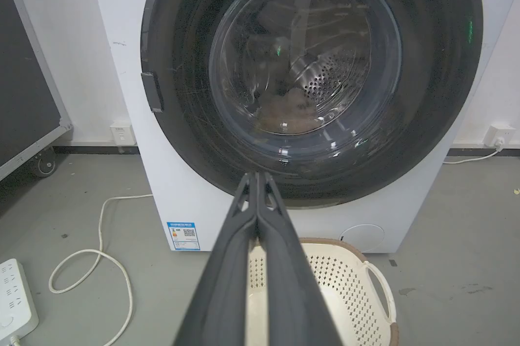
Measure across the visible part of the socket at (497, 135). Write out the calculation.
Physical span ≈ 11.1 cm
Edges: (485, 135), (512, 135)
Span in pixels = 512 - 485 = 27 px
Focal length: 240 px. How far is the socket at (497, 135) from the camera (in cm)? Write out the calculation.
Depth = focal length · physical span / span in pixels = 240 · 11.1 / 27 = 98.7 cm
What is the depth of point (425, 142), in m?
0.388
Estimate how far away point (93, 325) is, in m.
0.515
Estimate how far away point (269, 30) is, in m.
0.378
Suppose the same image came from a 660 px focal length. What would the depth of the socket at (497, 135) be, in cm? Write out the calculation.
Depth = focal length · physical span / span in pixels = 660 · 11.1 / 27 = 271.3 cm
